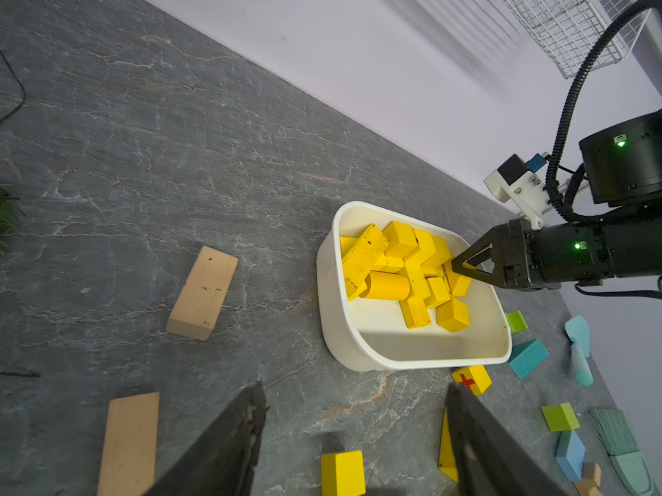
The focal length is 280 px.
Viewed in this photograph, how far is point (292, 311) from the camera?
0.28 meters

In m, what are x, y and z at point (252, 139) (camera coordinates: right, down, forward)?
(-0.099, -0.130, 0.364)

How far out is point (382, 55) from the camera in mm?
479

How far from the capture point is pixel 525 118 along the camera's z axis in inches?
23.05

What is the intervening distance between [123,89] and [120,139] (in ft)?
0.22

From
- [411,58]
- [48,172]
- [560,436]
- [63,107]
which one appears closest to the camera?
[48,172]

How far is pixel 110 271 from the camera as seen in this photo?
0.22 m

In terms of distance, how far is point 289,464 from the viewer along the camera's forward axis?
8.48 inches

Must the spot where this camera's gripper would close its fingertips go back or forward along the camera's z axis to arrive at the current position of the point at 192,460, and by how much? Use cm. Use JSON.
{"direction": "back", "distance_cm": 3.0}

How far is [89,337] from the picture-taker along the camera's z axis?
0.20 metres

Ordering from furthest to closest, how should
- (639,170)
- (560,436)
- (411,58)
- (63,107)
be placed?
(411,58)
(560,436)
(63,107)
(639,170)

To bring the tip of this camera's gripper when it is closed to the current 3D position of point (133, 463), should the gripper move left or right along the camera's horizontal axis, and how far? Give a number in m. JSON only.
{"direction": "left", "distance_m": 0.117}

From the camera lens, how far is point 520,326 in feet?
1.41

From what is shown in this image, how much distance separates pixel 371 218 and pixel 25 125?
1.017 feet

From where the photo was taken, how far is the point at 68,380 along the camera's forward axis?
0.597 feet

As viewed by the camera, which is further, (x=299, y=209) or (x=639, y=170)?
(x=299, y=209)

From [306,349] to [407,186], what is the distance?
1.186 feet

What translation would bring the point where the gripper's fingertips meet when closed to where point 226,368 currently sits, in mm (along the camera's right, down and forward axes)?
(-87, 39, 130)

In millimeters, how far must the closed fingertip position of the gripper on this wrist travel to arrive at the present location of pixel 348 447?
184

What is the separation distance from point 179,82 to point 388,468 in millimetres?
451

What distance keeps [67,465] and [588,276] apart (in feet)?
1.29

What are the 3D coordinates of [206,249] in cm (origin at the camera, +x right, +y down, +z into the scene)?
(-10.0, 0.1, 23.2)

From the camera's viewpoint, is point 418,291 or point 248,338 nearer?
point 248,338

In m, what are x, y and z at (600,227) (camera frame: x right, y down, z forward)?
(0.231, -0.016, 0.222)

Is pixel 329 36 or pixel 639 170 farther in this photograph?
pixel 329 36

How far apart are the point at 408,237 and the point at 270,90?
1.013ft

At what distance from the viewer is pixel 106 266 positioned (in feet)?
0.72
